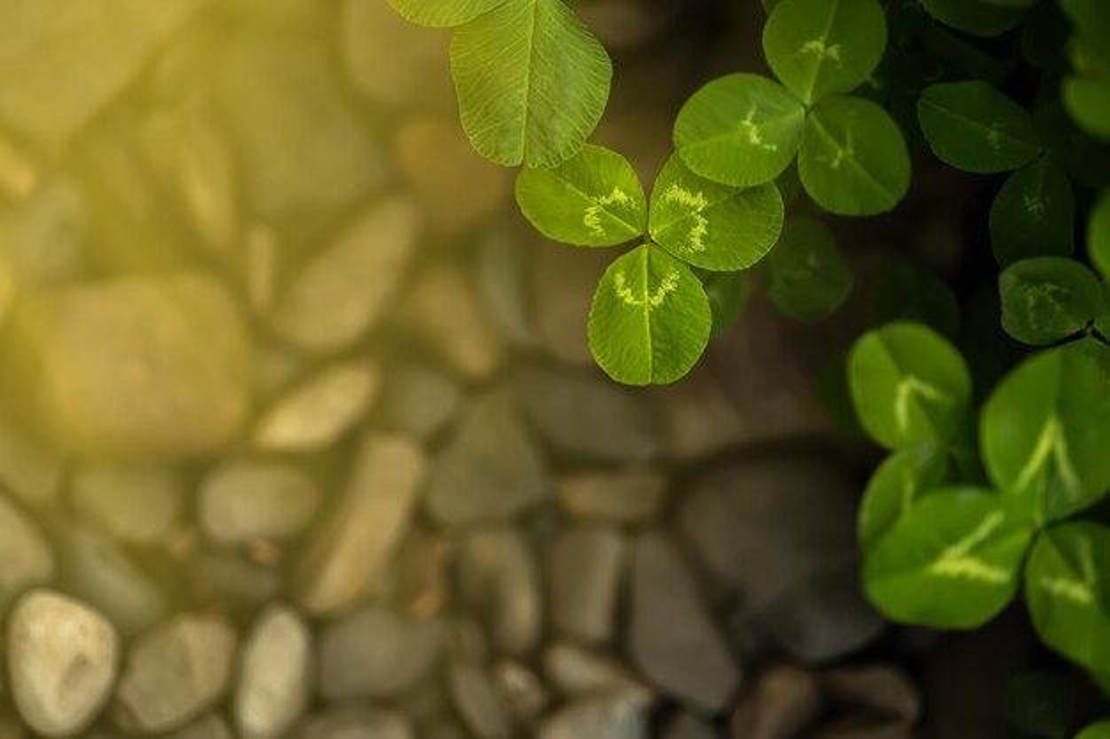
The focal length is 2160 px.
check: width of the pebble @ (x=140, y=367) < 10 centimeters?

Yes.

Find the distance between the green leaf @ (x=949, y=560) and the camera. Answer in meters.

0.307 meters.

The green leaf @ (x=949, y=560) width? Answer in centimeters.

1.9 centimeters.

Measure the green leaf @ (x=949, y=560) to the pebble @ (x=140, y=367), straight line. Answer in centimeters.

18.5 centimeters.

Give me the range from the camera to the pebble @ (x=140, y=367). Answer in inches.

16.8 inches.

